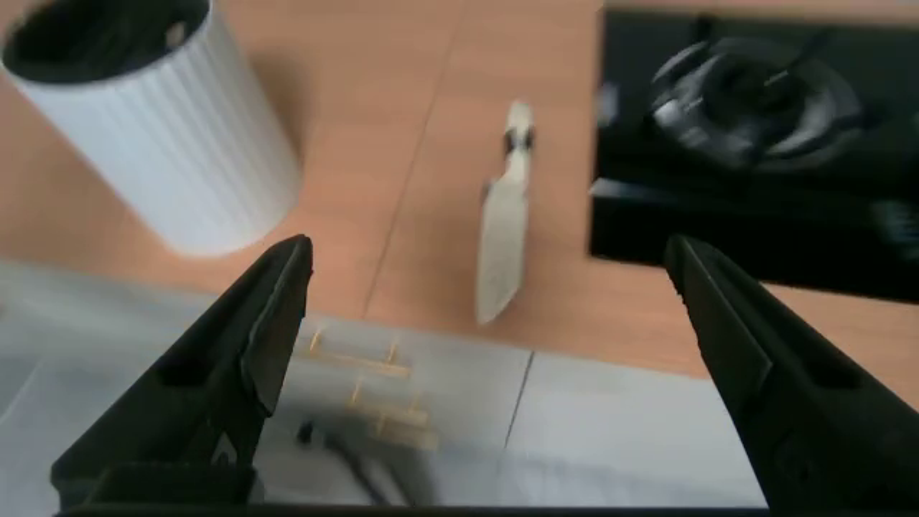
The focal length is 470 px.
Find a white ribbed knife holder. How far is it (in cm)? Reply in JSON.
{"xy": [148, 122], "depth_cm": 32.9}
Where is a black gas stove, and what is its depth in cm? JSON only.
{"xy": [760, 129], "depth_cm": 52.3}
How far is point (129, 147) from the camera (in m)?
0.336
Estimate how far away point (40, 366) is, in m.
1.262
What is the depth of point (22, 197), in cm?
51.4
